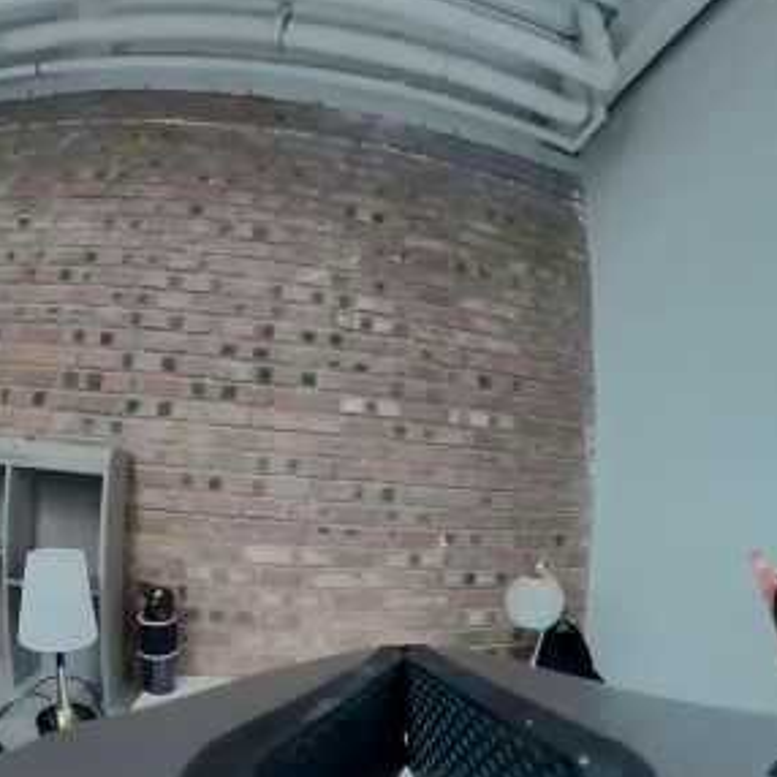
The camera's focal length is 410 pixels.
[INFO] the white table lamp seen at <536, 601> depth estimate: 32.9 inches
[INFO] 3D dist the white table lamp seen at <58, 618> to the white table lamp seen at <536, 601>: 37.1 inches
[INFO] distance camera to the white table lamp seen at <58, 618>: 22.9 inches
